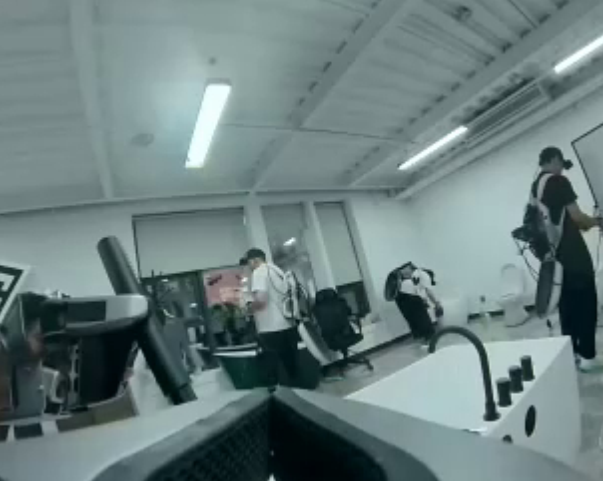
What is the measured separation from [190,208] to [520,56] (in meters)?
4.03

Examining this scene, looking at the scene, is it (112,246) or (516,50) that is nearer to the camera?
(112,246)

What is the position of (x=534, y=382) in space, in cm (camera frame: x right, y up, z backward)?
(80.2, -48.2, -83.9)

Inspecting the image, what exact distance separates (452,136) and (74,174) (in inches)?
167.50

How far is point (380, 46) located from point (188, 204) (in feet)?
9.22

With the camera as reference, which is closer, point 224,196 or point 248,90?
point 248,90

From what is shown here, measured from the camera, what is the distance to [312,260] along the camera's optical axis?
14.490 feet

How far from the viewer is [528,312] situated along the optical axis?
12.109 ft

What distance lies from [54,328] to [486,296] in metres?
5.25

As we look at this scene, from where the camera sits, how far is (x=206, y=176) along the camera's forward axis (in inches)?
141.36

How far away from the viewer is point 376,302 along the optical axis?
458.5 cm

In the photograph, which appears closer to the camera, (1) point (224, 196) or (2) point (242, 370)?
(2) point (242, 370)

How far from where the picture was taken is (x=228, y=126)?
9.057 feet

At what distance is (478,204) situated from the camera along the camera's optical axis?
4.30 meters

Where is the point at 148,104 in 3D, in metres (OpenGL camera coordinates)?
(-1.213, 1.095, -2.113)

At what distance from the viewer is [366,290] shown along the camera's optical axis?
467.5cm

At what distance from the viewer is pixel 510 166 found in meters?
3.75

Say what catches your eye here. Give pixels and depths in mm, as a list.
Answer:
- tub [502,394]: 777 mm
